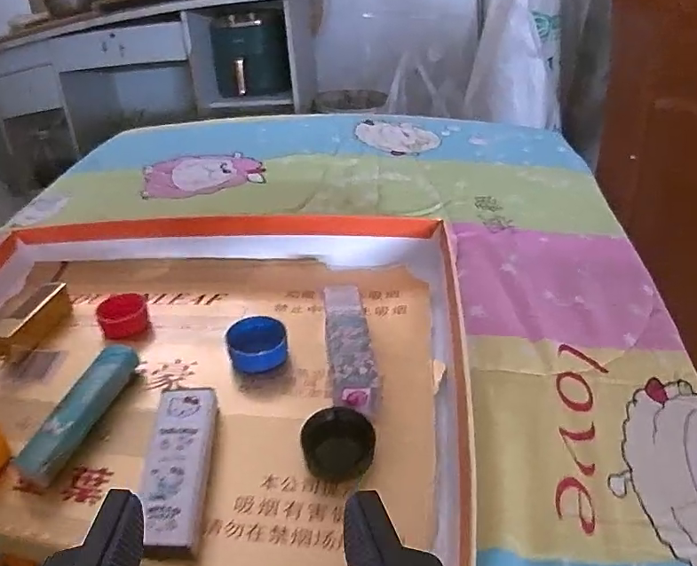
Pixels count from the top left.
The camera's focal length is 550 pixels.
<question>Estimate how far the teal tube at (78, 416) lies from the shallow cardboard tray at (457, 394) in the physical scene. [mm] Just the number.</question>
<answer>170</answer>
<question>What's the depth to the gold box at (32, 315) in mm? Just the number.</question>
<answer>277</answer>
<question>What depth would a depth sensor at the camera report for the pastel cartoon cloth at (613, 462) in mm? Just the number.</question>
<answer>218</answer>
